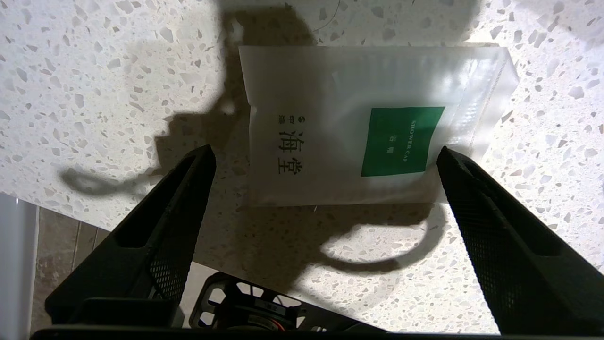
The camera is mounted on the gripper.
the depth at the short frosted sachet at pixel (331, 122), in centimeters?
Roughly 11.8 cm
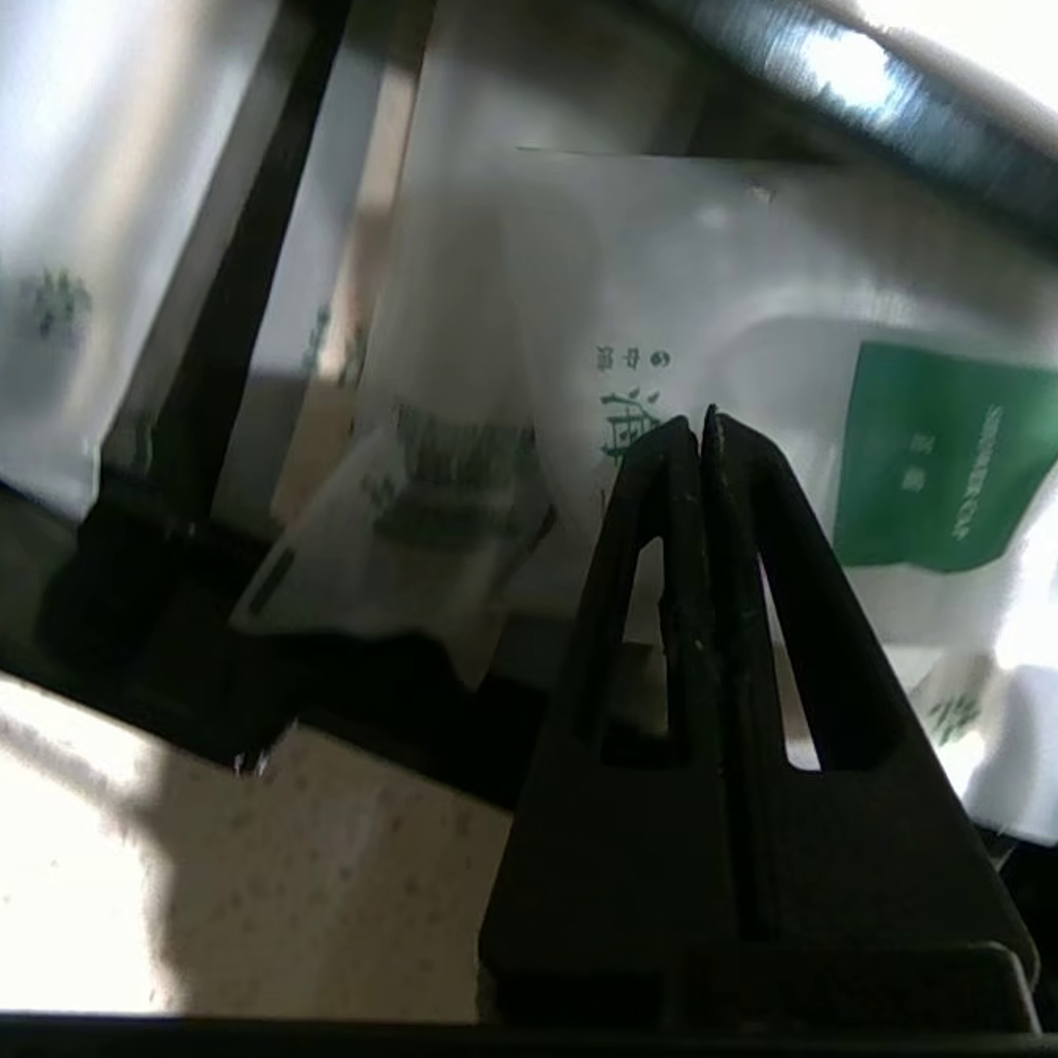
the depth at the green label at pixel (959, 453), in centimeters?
Roughly 13.7 cm
